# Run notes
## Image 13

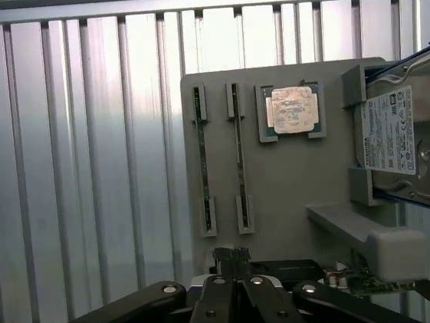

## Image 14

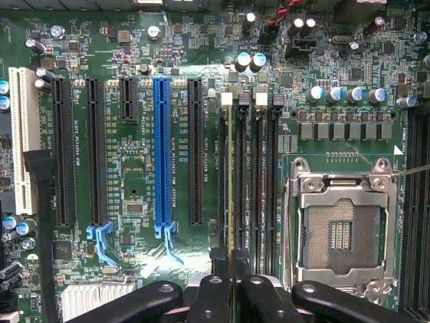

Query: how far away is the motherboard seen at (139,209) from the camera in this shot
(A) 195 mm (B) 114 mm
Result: (A)
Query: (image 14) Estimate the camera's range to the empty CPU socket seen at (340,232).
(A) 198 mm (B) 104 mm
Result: (A)
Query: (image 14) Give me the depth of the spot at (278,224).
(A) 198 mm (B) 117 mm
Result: (A)
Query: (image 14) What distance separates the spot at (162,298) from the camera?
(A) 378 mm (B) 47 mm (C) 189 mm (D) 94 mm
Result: (D)
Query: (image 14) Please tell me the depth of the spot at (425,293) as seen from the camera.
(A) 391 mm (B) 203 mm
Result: (B)
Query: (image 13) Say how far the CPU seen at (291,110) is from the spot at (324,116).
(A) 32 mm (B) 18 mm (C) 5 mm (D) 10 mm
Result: (A)
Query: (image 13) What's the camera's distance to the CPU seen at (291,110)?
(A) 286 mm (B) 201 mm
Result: (A)
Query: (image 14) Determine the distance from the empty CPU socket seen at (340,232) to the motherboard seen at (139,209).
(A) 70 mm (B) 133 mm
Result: (B)
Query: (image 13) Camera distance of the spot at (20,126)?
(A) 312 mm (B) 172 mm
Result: (A)
